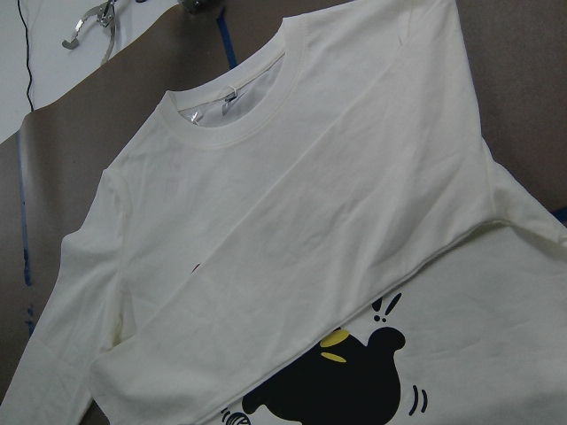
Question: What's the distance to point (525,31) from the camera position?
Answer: 32.4 cm.

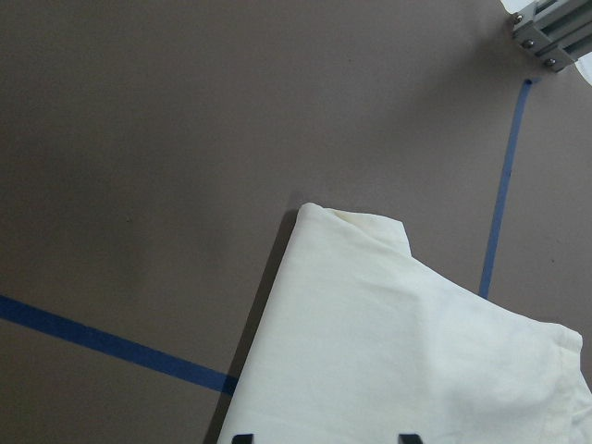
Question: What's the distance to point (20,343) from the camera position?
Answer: 20.6 cm.

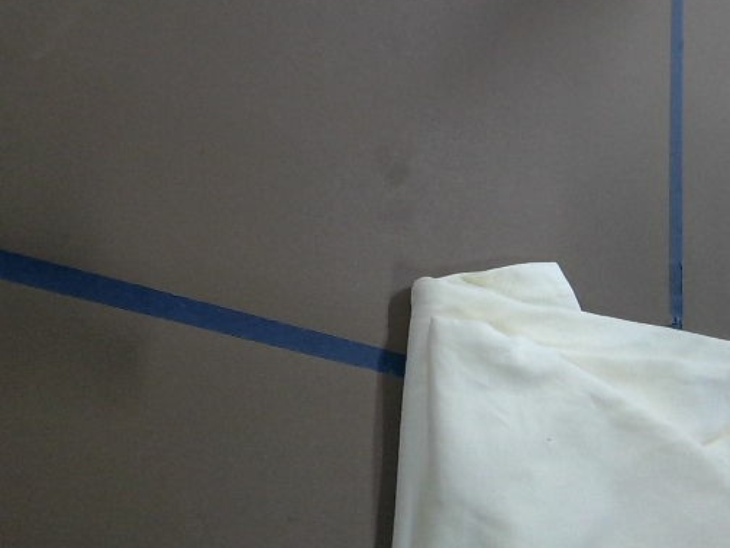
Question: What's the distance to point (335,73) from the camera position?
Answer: 30.2 cm.

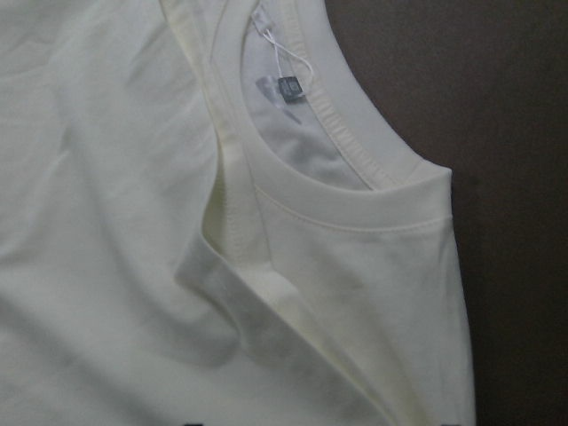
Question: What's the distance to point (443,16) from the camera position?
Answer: 21.2 cm.

